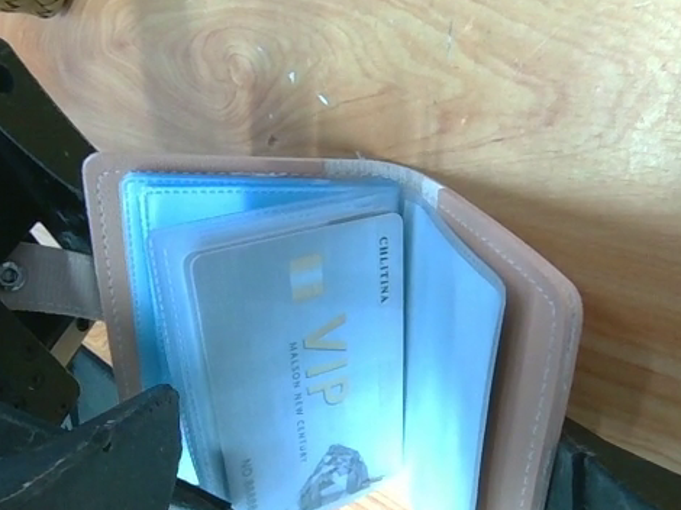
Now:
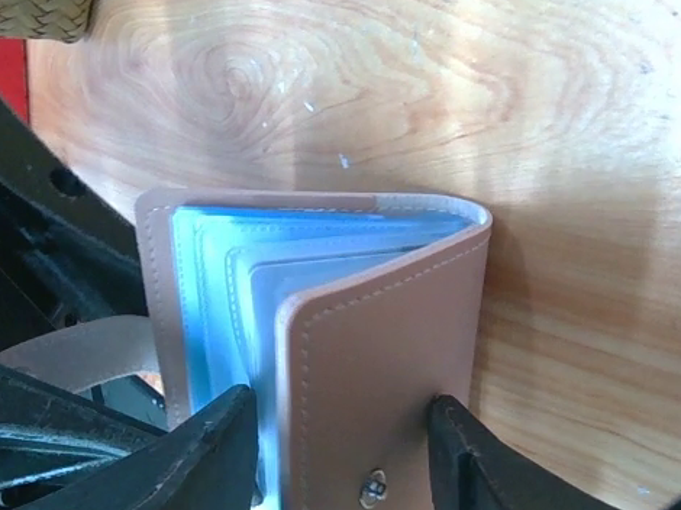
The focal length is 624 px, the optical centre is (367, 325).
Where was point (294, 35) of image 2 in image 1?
[309, 22]
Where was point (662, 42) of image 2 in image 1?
out of view
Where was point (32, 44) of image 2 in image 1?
[0, 16]
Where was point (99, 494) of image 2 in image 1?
on the gripper
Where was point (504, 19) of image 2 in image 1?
[555, 18]
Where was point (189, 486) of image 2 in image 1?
on the gripper
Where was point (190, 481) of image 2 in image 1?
on the gripper
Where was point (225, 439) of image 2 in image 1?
on the gripper
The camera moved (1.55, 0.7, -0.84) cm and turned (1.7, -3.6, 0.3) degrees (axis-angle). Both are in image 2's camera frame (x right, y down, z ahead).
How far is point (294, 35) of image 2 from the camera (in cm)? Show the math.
In image 1: (309, 22)
Lens distortion: small
Without the rotation = (309, 22) rotated by (-1.7, 3.6, -0.3) degrees = (347, 46)
Shift in x = 347 - 294 = 53 px
Pixels from centre = 347 - 367 = -20 px
Depth = (focal length * move right - pixels from centre * move ahead) / shift = (624 * 1.55 - (-20) * (-0.84)) / 53 = (967.2 - 16.8) / 53 = 950.4 / 53 = 17.9 cm
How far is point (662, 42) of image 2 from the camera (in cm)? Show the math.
In image 1: out of view, so can't triangulate
Depth by eye: about 10.9 cm
